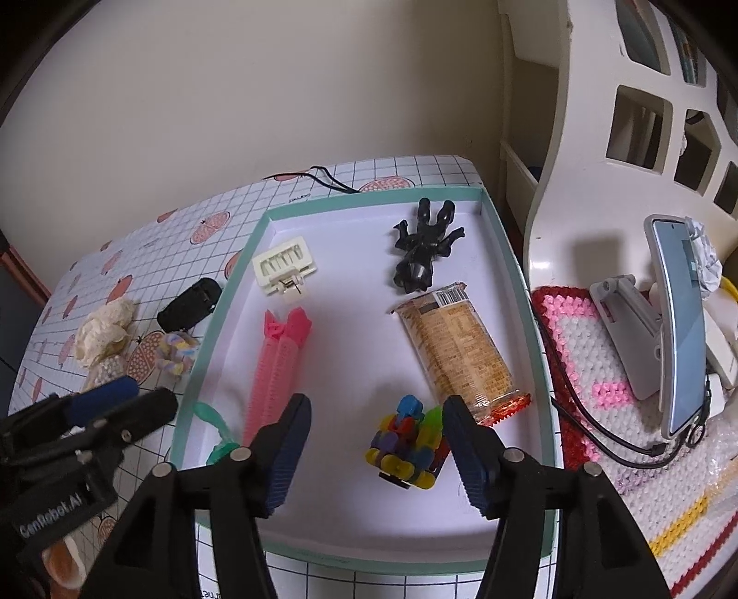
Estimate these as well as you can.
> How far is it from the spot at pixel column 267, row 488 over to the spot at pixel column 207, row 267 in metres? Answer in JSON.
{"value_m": 0.306}
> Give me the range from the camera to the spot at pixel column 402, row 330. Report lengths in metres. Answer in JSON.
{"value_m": 0.200}
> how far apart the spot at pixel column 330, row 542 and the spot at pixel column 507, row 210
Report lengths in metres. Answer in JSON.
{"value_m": 0.539}
